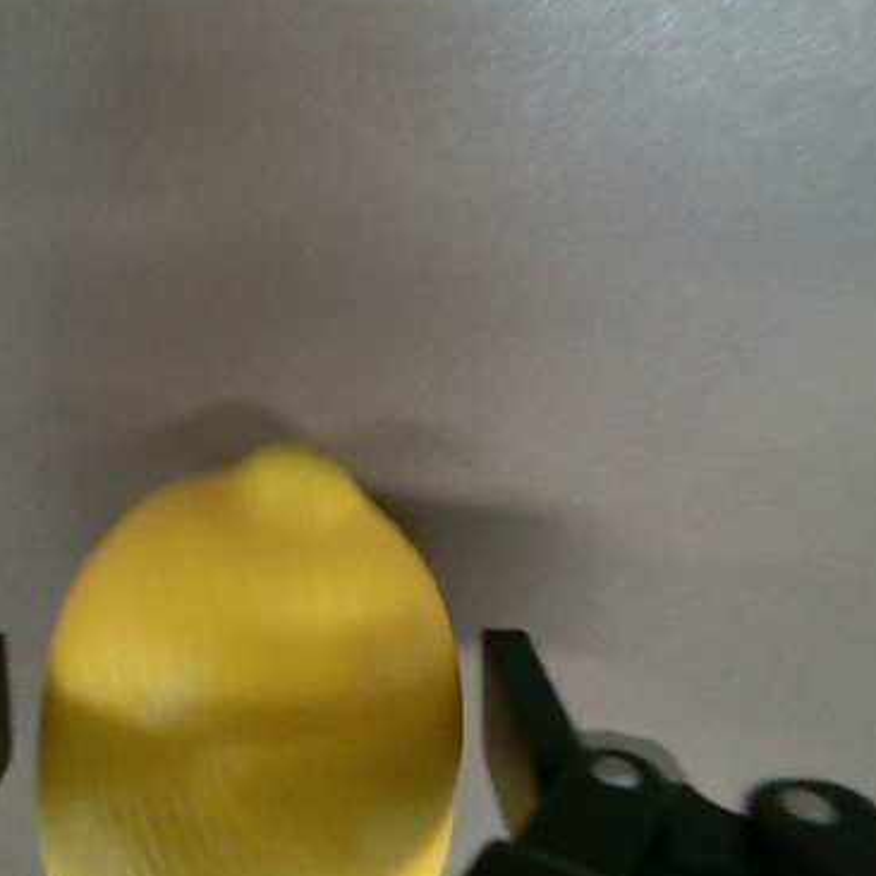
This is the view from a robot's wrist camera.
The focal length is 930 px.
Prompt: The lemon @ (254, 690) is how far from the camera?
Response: roughly 12.1 cm

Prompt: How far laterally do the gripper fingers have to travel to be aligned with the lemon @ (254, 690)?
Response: 0.4 cm to the right

